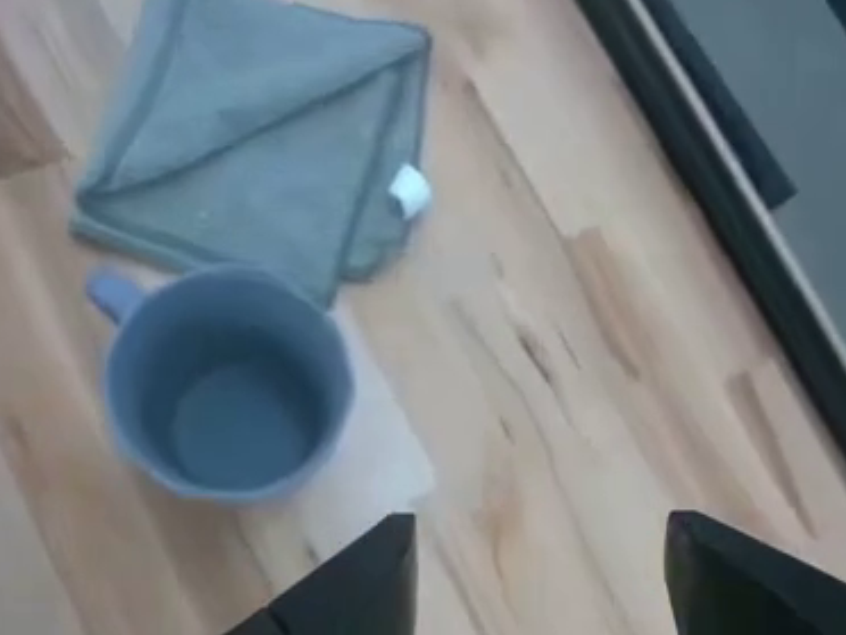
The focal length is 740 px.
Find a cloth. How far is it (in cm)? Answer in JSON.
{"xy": [258, 137], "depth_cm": 38.6}
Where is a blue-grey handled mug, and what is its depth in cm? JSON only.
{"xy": [228, 372], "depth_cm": 36.4}
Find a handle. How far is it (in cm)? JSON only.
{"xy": [112, 292], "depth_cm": 28.5}
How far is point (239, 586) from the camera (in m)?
0.347
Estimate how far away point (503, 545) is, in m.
0.382
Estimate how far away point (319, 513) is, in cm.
36.3
